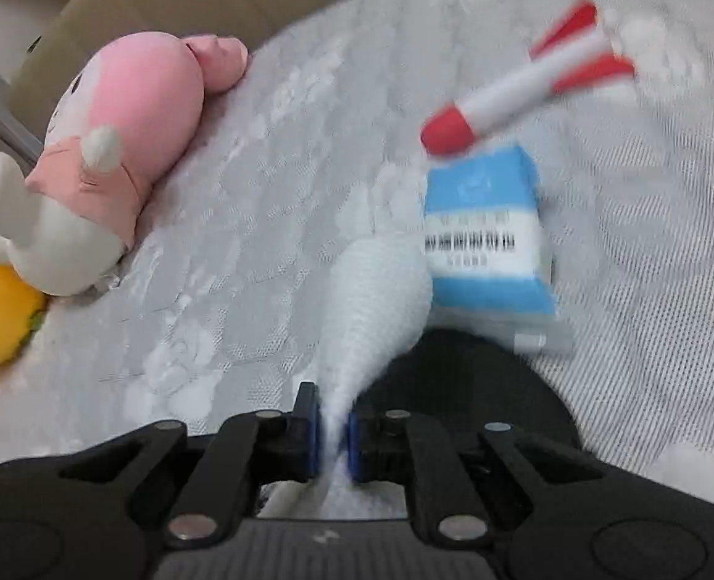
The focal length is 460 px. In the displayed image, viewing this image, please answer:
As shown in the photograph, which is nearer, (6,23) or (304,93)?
(304,93)

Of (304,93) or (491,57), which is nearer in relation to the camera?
(491,57)

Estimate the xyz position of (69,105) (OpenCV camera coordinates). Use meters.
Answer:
(-0.389, -0.253, 0.501)

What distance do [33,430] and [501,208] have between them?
603mm

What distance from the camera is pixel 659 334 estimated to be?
192 millimetres

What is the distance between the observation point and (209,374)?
1.146ft

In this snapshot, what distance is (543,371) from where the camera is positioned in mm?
218

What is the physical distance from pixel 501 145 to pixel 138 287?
1.348 ft

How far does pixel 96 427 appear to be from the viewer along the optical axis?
39.7 centimetres

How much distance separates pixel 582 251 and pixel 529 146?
9.8cm

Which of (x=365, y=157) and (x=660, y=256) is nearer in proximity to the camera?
(x=660, y=256)

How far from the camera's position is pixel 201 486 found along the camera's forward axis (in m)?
0.065

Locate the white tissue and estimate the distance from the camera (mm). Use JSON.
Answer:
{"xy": [376, 302], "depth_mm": 139}

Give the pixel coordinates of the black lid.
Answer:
(475,382)

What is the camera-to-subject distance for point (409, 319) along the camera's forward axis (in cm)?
14.2

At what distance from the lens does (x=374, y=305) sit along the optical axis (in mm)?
138

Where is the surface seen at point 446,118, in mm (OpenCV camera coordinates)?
(66, -123, 311)

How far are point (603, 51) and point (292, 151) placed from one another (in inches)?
12.48

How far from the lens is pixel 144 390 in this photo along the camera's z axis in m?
0.383
